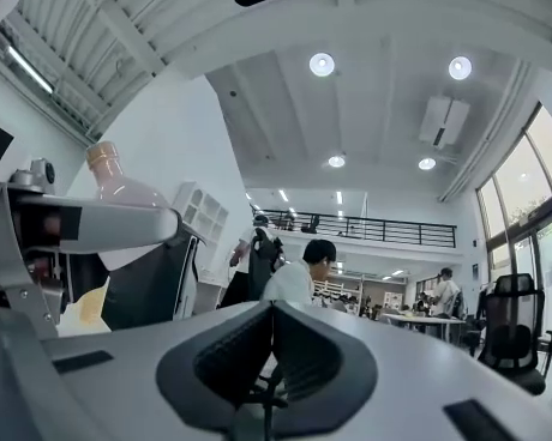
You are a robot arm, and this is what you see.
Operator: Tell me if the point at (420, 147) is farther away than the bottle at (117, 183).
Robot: Yes
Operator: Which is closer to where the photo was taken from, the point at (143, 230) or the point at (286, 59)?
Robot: point at (143, 230)
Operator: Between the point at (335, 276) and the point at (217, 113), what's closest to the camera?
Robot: point at (217, 113)
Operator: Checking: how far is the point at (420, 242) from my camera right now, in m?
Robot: 4.83
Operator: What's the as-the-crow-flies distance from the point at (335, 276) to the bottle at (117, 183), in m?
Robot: 7.22
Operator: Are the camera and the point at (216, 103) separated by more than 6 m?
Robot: No
